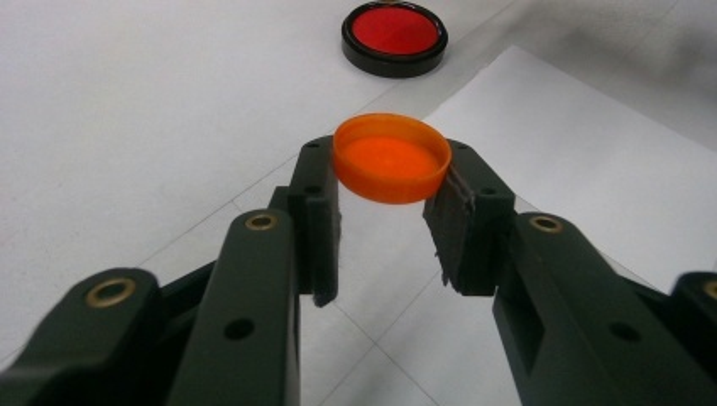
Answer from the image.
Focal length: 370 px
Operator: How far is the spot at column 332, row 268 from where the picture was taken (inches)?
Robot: ~3.5 inches
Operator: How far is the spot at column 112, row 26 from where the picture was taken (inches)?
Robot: ~9.6 inches
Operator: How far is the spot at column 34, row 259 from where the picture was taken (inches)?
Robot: ~5.9 inches
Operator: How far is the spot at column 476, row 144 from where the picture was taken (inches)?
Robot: ~7.8 inches
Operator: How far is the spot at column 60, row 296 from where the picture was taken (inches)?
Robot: ~5.5 inches
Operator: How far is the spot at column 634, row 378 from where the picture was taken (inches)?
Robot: ~1.8 inches
